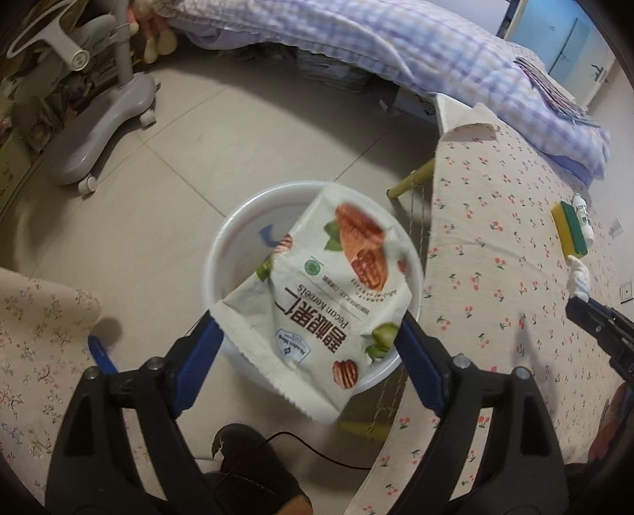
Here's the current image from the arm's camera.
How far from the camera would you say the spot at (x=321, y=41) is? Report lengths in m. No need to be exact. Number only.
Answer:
0.46
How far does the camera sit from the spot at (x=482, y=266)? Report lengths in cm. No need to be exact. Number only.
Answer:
19
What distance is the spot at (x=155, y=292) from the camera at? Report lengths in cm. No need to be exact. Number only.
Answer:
46
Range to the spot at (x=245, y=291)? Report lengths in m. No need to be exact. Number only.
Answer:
0.10
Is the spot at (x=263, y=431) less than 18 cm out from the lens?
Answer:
no
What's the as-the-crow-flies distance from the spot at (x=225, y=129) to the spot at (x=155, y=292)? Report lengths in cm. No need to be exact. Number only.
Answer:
51
